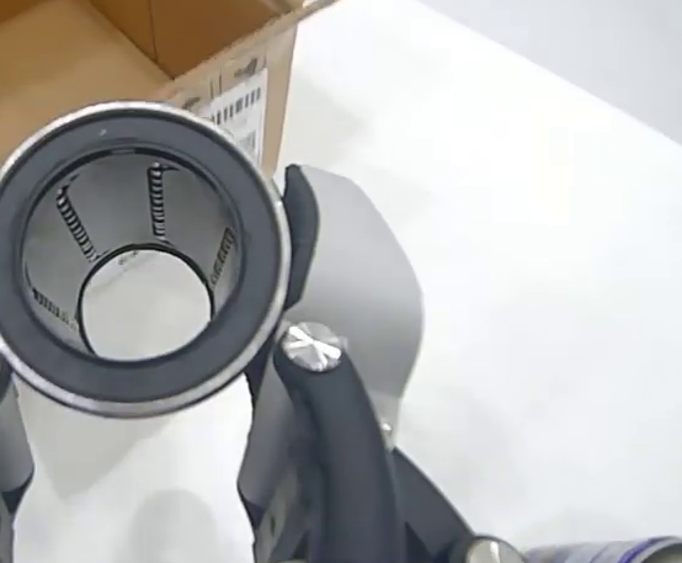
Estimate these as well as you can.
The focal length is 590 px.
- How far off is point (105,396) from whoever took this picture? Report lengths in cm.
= 8.3
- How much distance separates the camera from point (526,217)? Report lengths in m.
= 0.490
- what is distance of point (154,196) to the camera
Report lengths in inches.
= 4.4
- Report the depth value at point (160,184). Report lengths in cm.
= 10.7
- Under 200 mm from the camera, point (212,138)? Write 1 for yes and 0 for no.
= 1
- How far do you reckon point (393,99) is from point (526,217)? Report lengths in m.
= 0.145
